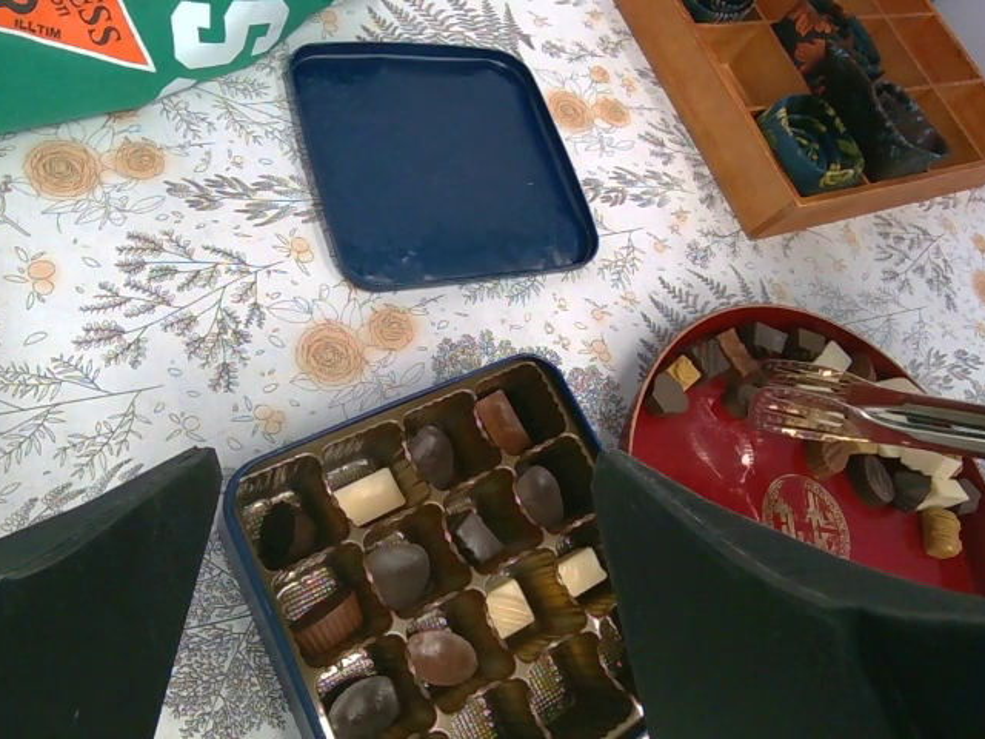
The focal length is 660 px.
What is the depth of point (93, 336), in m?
0.34
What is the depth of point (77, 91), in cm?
36.1
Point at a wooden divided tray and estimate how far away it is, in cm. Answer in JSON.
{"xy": [722, 65], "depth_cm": 50.8}
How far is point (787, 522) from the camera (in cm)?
42.4
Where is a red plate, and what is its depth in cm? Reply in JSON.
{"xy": [741, 465], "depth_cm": 43.0}
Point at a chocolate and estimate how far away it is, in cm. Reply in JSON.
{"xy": [442, 655], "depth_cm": 31.4}
